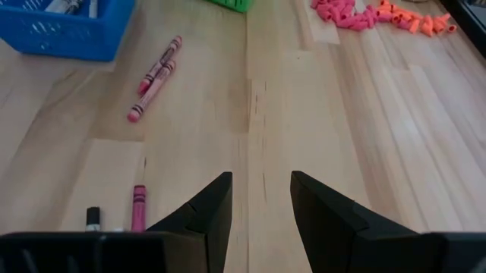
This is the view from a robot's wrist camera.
Question: Tell me whether the jaws would still fall short of the blue basket at (41, 32) once pushed 21 cm along their axis. Write 1 for yes and 0 for no.
Answer: 0

Question: What's the distance between the gripper's fingertips and the pink crayon at (139, 108)? (Unit: centimetres)
Answer: 15.9

Question: Is the blue basket at (41, 32) to the gripper's left or to its right?
Answer: left

Question: quick one: wrist camera frame, up or down for the fingers to point at the blue basket at (41, 32)
Answer: up

